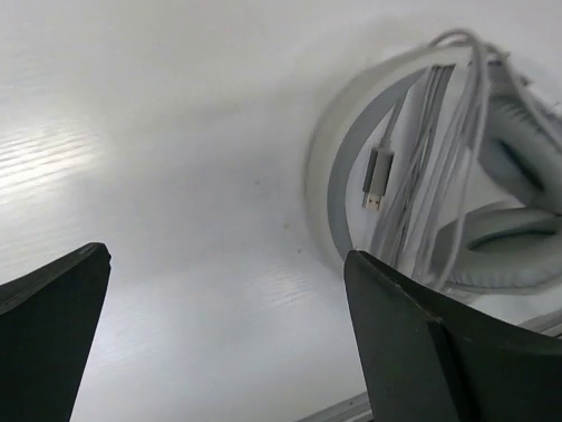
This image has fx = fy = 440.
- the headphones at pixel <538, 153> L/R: Right.
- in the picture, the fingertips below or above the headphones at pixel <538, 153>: Below.
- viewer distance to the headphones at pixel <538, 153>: 0.284 metres.
